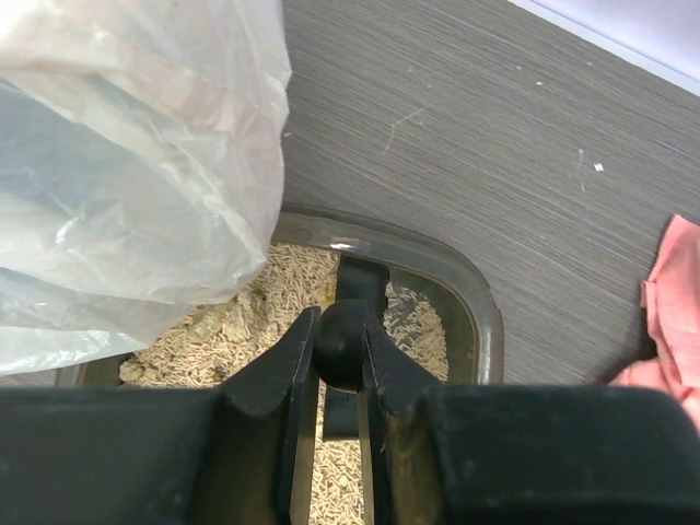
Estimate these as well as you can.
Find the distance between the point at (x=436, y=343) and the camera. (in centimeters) 32.1cm
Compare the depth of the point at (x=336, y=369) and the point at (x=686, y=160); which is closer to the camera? The point at (x=336, y=369)
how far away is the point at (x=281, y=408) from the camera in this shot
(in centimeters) 6.7cm
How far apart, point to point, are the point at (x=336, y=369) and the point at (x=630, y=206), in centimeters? 34.8cm
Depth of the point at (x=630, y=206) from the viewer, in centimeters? 35.0cm
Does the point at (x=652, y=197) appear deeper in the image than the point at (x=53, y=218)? Yes
